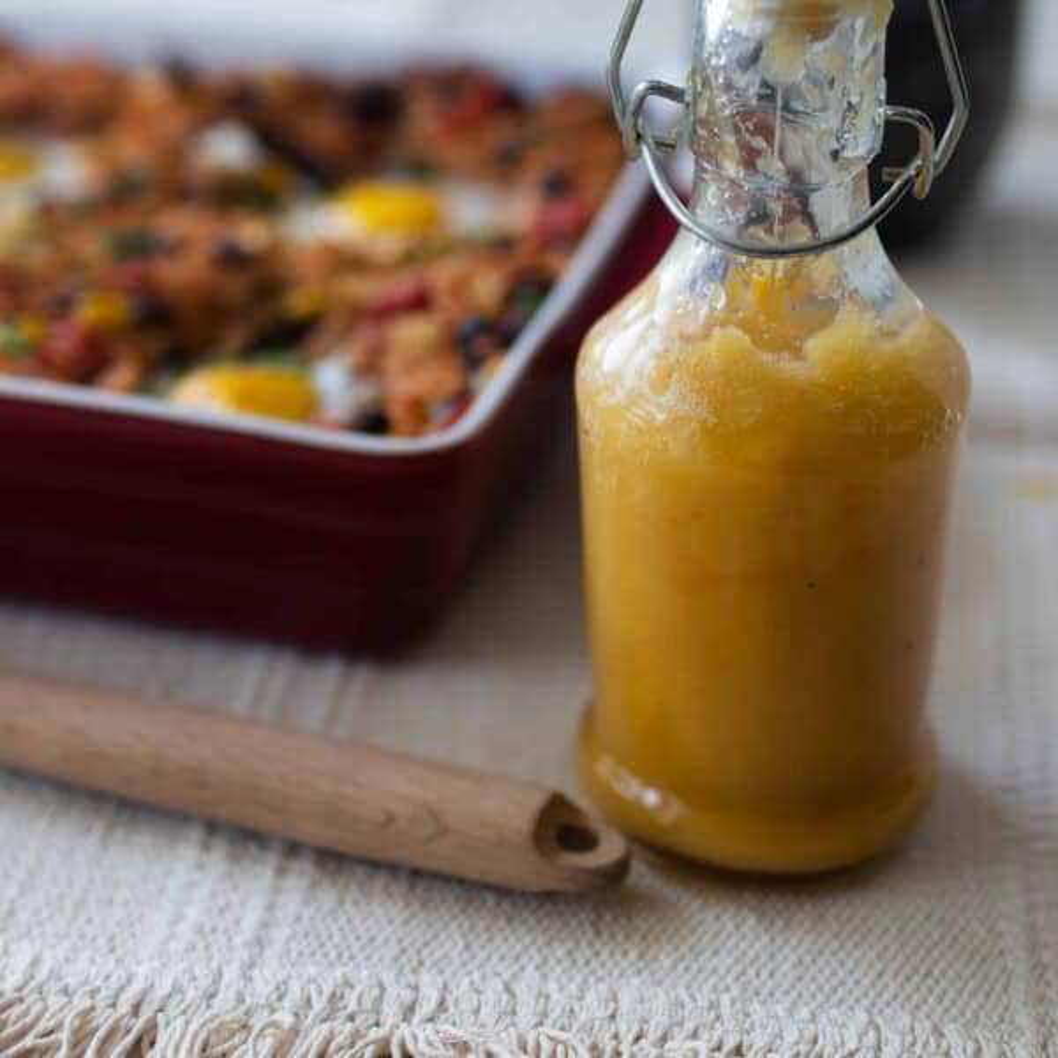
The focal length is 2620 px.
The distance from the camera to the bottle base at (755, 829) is 44.2 centimeters.
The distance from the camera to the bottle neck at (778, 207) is 40.0 centimeters.
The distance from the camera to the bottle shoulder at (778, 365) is 40.7 centimeters.
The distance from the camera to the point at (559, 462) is 58.3 centimeters.
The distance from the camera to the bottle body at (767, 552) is 41.8 centimeters.
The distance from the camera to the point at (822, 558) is 41.8 centimeters.
